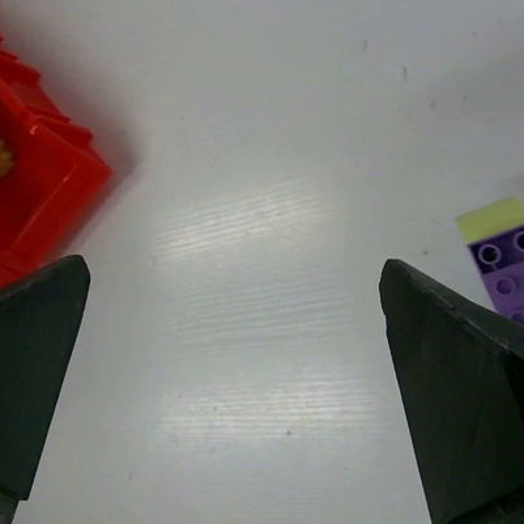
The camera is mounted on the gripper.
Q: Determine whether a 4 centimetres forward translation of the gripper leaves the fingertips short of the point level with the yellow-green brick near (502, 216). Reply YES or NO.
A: YES
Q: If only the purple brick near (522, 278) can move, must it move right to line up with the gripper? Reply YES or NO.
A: NO
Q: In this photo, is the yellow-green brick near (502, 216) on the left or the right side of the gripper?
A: right
